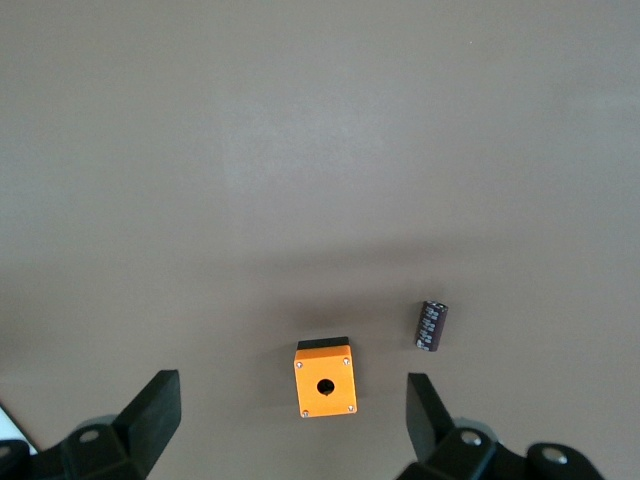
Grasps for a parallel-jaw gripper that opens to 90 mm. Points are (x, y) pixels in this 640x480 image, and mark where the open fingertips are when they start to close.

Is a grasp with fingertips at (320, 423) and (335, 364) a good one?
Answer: No

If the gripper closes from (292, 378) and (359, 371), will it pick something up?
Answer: Yes

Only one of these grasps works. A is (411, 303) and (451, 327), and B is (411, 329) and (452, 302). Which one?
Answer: A

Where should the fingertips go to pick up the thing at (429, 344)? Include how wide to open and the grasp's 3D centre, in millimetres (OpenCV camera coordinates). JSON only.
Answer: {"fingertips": [[412, 319], [446, 326]], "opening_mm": 48, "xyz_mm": [146, 112, 527]}

